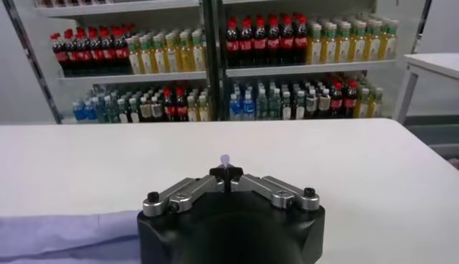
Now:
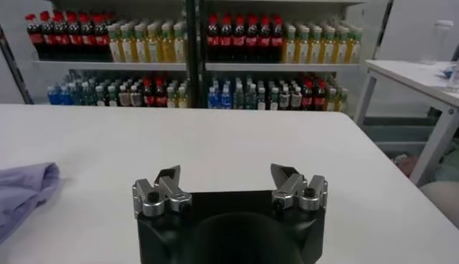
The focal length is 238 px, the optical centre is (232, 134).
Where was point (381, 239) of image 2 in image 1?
out of view
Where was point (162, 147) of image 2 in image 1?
[182, 170]
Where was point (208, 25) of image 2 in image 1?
[227, 30]
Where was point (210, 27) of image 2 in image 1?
[229, 32]
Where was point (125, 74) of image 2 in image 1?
[145, 85]
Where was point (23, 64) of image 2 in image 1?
[50, 82]
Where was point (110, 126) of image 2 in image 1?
[125, 146]
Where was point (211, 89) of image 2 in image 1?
[232, 96]
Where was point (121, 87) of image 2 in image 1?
[142, 99]
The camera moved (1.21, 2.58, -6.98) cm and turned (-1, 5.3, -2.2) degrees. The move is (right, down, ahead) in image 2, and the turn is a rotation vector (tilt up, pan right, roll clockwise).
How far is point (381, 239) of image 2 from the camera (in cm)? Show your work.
In image 1: out of view, so can't triangulate
Estimated depth ≈ 29.6 cm
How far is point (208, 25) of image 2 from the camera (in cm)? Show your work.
In image 1: (227, 30)
Lens distortion: small
Corrected for the turn = (227, 30) rotated by (1, -5.3, 2.2) degrees = (209, 24)
Parallax in x = 209 - 208 = 1 px, too small to triangulate
Estimated depth ≈ 128.1 cm
